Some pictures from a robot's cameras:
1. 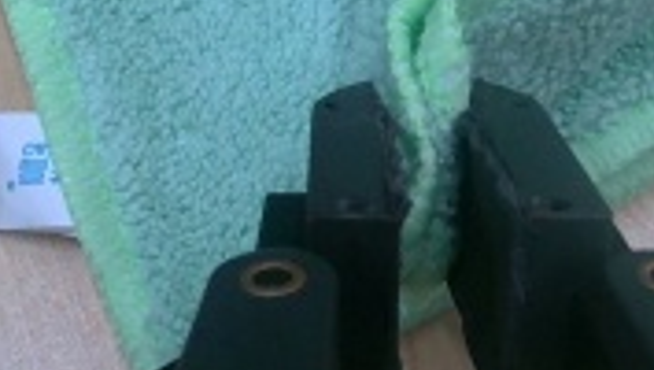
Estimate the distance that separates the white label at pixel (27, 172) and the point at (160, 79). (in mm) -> 30 millimeters
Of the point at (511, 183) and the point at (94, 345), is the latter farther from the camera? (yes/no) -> yes
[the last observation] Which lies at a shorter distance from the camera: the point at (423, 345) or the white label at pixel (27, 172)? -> the point at (423, 345)
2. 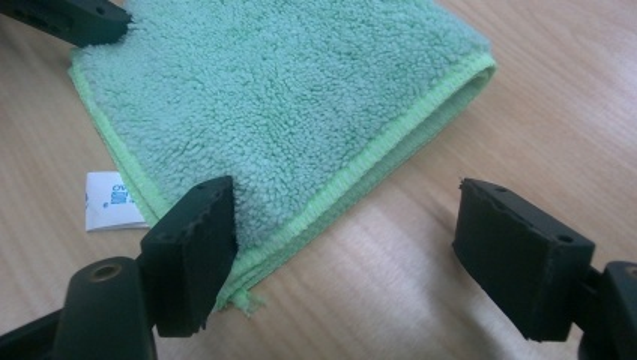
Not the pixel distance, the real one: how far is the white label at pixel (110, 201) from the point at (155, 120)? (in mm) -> 34 millimeters
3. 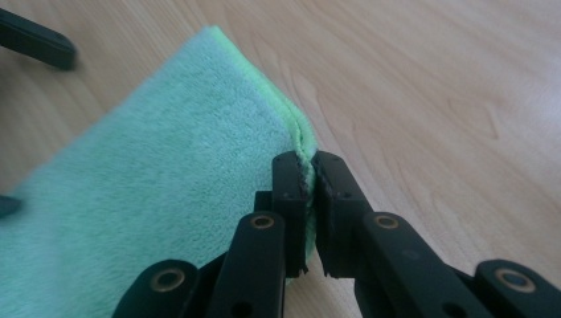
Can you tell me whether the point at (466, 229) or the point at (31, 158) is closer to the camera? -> the point at (466, 229)
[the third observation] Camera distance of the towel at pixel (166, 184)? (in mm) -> 138 millimeters
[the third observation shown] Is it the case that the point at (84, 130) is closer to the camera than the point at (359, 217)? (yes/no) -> no
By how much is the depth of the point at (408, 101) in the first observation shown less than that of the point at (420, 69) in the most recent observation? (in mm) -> 80 millimeters
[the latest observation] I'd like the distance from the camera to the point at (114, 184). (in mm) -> 142 millimeters
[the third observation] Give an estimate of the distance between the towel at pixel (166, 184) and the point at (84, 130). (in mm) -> 73 millimeters
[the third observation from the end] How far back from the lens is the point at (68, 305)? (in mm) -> 134 millimeters
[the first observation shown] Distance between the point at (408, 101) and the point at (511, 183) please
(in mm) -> 17 millimeters
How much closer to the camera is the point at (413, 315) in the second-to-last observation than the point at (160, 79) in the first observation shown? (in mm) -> 33 millimeters
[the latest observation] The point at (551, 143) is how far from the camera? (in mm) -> 147 millimeters
